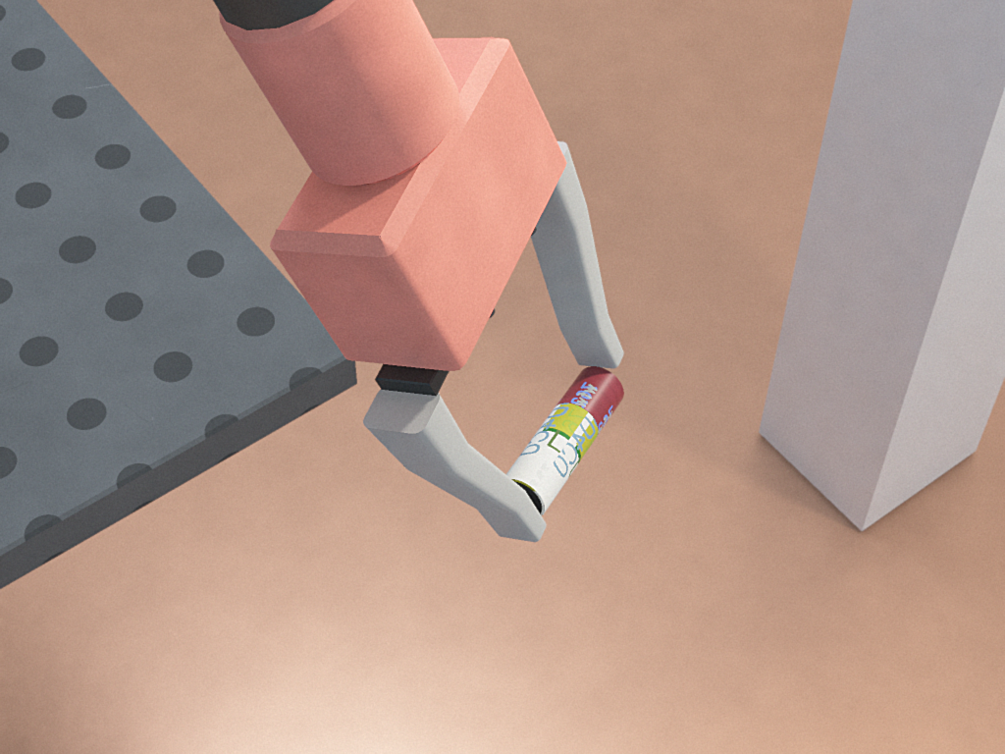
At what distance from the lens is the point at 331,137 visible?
0.48 meters

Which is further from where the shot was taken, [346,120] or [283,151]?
[283,151]

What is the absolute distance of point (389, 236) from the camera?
48.4 cm

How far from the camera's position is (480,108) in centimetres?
51.3

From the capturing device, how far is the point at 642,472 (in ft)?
6.59

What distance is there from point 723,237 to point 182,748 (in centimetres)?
93.6

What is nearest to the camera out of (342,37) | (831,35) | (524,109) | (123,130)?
(342,37)

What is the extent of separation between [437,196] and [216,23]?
2.06m

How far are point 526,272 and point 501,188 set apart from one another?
5.475 ft

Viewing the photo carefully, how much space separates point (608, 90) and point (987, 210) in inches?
35.48

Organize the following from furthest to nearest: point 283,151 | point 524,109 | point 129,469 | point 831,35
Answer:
point 831,35, point 283,151, point 129,469, point 524,109

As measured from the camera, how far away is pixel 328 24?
455 millimetres

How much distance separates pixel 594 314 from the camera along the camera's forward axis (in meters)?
0.61

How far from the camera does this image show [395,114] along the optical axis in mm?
480

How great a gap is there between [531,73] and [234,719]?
102.8cm

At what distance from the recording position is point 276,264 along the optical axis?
7.206 feet

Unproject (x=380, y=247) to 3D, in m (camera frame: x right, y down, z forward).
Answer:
(-0.034, -0.036, 0.483)

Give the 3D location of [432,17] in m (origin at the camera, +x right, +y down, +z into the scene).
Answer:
(-0.099, -0.510, 2.483)

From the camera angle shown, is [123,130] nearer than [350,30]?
No

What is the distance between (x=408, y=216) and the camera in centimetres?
48.9

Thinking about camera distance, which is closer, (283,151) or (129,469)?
(129,469)

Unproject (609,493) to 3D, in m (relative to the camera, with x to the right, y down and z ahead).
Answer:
(0.122, 0.132, 1.992)

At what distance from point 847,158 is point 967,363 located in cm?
29.8
